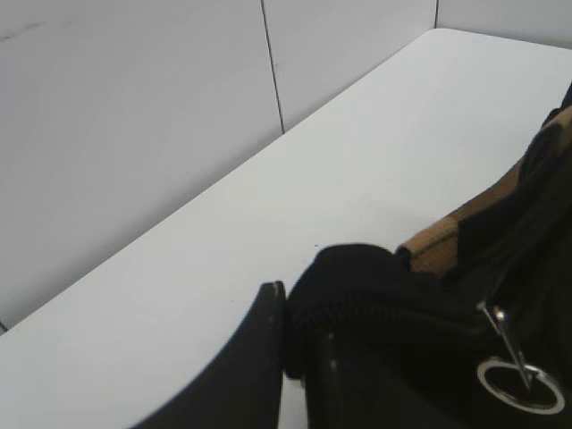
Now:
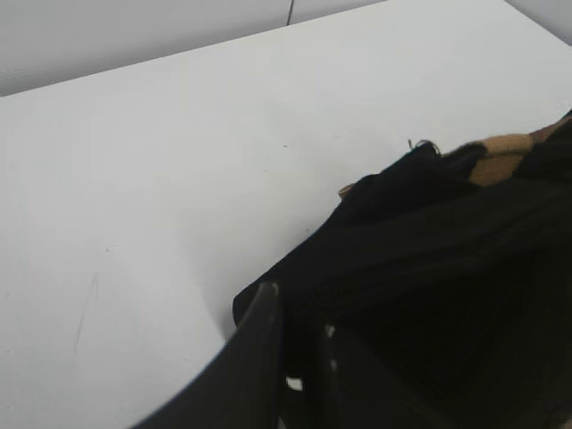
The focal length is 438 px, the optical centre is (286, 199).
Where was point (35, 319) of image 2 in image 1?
out of view
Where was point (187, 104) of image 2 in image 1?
[214, 242]
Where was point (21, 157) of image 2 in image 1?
[85, 348]
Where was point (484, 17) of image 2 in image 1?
[457, 57]
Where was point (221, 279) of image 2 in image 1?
[292, 404]
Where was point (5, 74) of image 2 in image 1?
[57, 277]
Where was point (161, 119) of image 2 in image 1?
[195, 265]
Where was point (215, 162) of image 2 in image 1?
[254, 286]
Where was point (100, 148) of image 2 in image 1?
[150, 313]
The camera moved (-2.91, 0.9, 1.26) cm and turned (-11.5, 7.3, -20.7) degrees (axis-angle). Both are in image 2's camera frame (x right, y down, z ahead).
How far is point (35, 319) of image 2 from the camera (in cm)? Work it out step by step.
Match in image 1: out of view, so can't triangulate
Estimated depth ≈ 27.6 cm
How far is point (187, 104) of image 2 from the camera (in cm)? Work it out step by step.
Match in image 1: (214, 242)
Lens distortion: small
Without the rotation = (214, 242) rotated by (11.5, -7.3, 20.7) degrees = (160, 116)
Shift in x = 160 - 187 = -27 px
Pixels from centre = 160 - 286 = -126 px
Depth = (focal length * move right - pixels from centre * move ahead) / shift = (438 * (-2.91) - (-126) * 1.26) / (-27) = (-1274.58 - (-158.76)) / (-27) = -1115.82 / (-27) = 41.3 cm
